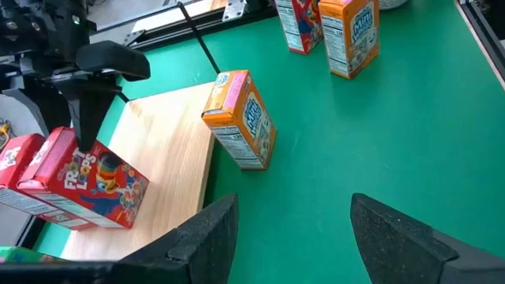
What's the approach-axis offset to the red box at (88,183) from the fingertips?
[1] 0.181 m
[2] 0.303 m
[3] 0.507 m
1
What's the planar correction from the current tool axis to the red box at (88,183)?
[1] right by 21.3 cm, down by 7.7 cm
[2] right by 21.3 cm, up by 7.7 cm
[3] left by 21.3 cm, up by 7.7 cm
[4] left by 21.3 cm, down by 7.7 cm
4
